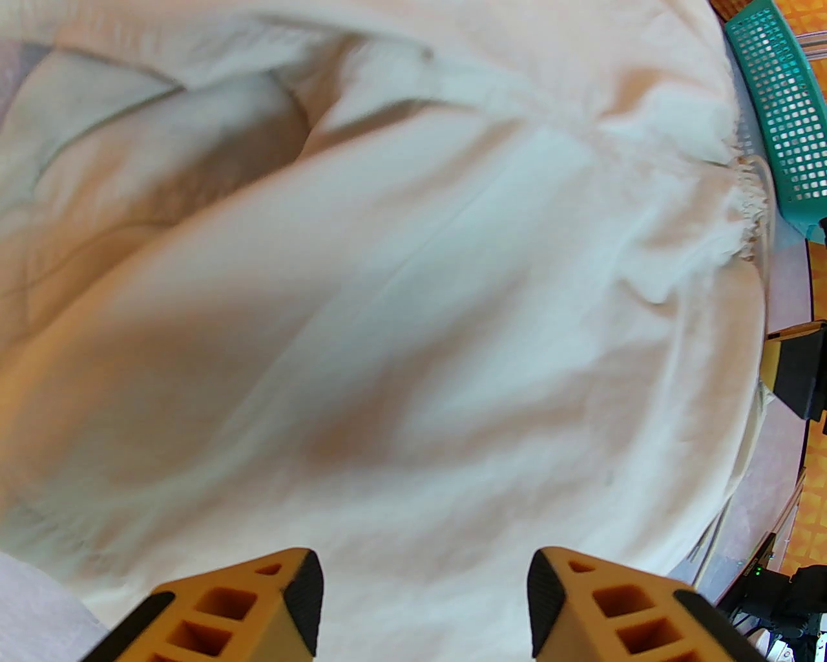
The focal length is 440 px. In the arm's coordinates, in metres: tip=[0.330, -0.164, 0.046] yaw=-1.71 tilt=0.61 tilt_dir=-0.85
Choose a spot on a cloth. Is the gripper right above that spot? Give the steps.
Cloth: pixel (395, 288)
Going straight down, the gripper lands at: (338, 490)
Offset right in the picture: about 0.018 m
Offset up in the picture: about 0.062 m
Picture right, in the arm's axes = (cos(yaw), sin(yaw)) = (cos(-1.71), sin(-1.71)) = (-0.139, -0.990)
Picture up, in the arm's axes = (-sin(yaw), cos(yaw)) = (0.990, -0.139)
Move = offset right * picture right + offset up * picture up = 0.018 * (-0.139, -0.990) + 0.062 * (0.990, -0.139) = (0.059, -0.026) m
Target = tip + move = (0.330, -0.164) + (0.059, -0.026) = (0.389, -0.190) m
Length of the move = sqrt(0.059^2 + (-0.026)^2) = 0.064 m
Lined up (within 0.02 m)? 0.064 >= 0.02, so no
